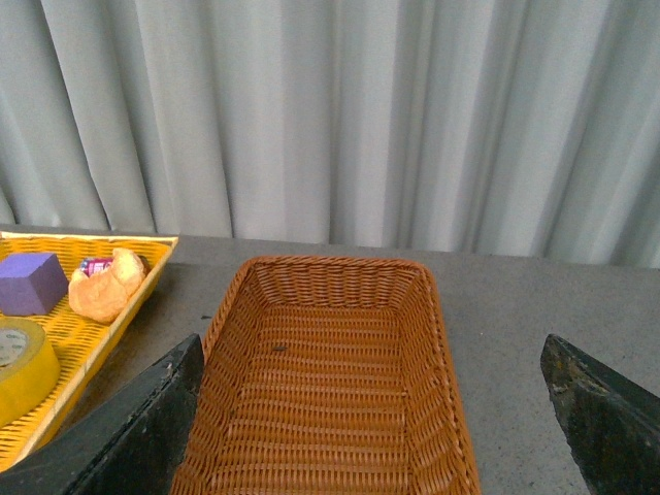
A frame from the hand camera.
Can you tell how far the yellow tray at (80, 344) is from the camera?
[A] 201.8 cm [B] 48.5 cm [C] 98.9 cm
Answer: [B] 48.5 cm
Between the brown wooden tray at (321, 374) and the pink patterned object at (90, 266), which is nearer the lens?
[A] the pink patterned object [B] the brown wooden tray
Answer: [B] the brown wooden tray
